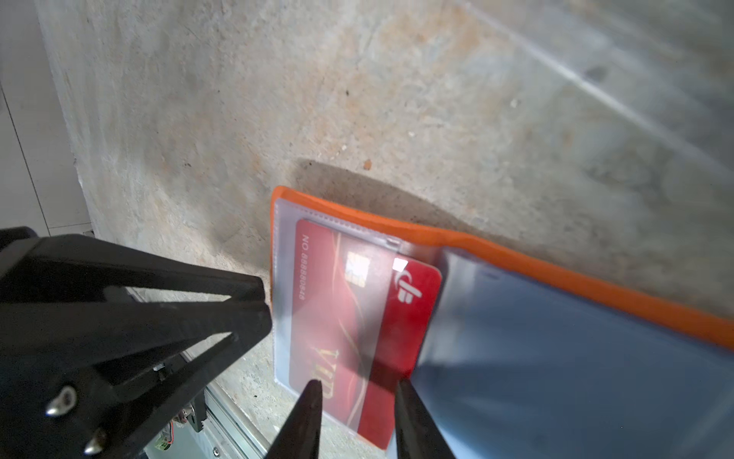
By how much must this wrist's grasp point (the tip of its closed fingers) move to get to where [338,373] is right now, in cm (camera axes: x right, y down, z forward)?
(-0.6, 0.3, 2.3)

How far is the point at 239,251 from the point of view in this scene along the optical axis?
165mm

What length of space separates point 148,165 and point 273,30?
0.594 feet

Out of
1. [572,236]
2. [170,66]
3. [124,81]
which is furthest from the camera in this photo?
[124,81]

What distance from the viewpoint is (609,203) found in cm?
6.1

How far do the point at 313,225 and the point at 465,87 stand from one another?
0.218 feet

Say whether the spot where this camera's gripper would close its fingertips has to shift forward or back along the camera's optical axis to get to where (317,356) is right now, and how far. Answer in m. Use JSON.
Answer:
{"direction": "forward", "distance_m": 0.028}

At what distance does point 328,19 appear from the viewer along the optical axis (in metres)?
0.091

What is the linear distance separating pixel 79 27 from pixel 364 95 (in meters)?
0.324

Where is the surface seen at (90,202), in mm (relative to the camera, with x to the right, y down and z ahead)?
(-394, -64, 384)

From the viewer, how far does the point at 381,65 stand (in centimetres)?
8.4

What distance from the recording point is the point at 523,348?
73 mm

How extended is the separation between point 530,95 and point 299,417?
0.099 m

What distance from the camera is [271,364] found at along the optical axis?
0.579 ft

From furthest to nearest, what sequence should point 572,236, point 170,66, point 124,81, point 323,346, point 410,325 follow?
point 124,81 > point 170,66 > point 323,346 > point 410,325 > point 572,236

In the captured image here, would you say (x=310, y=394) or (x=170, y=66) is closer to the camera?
(x=310, y=394)

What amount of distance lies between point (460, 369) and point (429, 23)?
0.099 metres

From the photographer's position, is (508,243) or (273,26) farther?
(273,26)

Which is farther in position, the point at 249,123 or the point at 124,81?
the point at 124,81

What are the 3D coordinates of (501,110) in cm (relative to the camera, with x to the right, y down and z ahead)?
(3.9, -3.4, 6.8)

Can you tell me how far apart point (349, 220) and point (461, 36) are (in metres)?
0.059

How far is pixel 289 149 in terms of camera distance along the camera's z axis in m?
0.117

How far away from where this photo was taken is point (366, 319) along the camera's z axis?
10.0cm

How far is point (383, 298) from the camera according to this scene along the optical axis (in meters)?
0.093

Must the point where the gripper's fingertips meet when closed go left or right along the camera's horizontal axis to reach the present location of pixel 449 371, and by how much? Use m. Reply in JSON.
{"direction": "right", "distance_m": 0.033}

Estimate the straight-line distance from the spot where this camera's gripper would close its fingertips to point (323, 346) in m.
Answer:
0.028

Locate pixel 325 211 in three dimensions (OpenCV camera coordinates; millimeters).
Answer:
(-11, -13, 101)
